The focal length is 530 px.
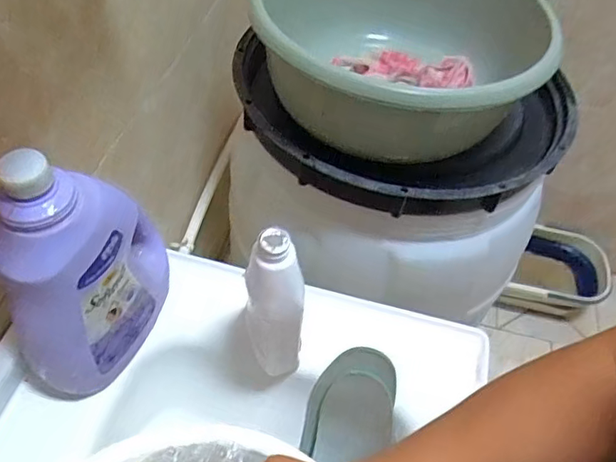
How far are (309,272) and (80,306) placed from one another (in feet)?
1.368

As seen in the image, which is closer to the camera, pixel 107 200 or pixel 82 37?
pixel 107 200

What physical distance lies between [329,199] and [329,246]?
0.281 feet

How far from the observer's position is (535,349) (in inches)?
61.20

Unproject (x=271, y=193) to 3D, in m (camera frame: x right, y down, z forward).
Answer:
(-0.055, -0.057, 0.802)

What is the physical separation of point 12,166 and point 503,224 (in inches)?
26.43

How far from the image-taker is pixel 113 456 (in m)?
0.531

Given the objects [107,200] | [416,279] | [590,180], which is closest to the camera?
[107,200]

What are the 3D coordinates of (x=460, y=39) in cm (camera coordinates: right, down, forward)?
(29.5, -36.9, 101.8)

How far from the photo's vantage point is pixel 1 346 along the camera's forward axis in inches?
20.85

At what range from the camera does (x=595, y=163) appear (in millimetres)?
1433

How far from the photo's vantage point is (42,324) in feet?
1.475

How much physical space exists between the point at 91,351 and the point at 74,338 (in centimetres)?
2.8

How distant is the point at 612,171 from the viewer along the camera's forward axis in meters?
1.453

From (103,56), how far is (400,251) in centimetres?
46.7

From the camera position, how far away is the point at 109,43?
620 millimetres

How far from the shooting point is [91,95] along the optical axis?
1.992 ft

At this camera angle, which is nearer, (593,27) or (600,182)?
(593,27)

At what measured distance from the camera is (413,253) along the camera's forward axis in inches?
30.47

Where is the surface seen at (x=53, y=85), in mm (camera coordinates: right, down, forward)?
(-256, -146, 531)

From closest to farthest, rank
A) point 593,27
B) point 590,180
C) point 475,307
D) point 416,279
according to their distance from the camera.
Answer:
point 416,279
point 475,307
point 593,27
point 590,180

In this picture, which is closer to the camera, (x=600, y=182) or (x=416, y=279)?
(x=416, y=279)

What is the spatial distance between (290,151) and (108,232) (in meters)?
0.313
